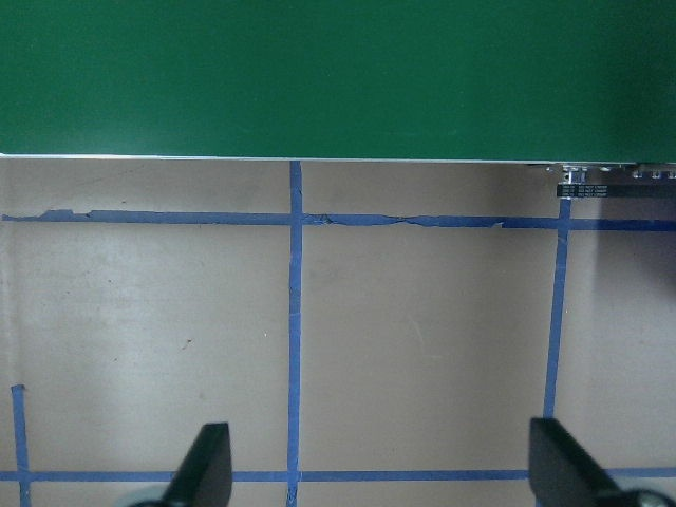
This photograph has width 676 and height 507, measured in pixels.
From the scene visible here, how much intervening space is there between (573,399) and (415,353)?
0.509 feet

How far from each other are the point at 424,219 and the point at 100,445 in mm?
354

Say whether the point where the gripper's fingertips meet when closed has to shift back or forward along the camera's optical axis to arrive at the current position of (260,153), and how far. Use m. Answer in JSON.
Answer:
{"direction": "forward", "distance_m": 0.180}

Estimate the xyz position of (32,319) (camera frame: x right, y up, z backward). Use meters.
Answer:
(-0.271, -0.060, -0.422)

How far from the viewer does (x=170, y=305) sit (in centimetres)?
42.5

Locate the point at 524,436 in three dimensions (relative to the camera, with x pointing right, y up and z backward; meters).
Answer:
(0.168, -0.174, -0.454)

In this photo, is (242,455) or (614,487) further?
(242,455)

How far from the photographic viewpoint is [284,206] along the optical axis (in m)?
0.416

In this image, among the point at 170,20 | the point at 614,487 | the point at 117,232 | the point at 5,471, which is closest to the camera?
the point at 614,487

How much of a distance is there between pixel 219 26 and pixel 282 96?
6.2cm

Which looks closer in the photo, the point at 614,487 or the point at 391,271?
the point at 614,487

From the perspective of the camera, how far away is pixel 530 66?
1.115 ft

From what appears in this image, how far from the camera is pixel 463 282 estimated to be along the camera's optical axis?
0.432 metres

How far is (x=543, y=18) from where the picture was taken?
0.336 m

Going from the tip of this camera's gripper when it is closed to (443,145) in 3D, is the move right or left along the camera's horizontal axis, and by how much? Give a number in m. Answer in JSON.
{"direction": "right", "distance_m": 0.059}

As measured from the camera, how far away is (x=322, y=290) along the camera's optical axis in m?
0.428

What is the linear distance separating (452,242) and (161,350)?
0.273 metres

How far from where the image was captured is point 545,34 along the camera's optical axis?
0.337m

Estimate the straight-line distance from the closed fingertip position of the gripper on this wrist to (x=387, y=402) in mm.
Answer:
297

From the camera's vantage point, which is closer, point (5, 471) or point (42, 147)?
point (42, 147)

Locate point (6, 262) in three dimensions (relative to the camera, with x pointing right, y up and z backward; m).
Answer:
(-0.288, -0.010, -0.415)

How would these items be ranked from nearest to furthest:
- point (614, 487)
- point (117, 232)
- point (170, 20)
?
1. point (614, 487)
2. point (170, 20)
3. point (117, 232)

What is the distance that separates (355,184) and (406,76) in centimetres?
10.7

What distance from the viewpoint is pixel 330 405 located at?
44.3cm

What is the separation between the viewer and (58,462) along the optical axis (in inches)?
17.36

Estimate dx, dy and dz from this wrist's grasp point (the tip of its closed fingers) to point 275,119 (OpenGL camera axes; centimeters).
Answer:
(-5.9, 15.0, -17.8)

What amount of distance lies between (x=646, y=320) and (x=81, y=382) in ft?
1.678
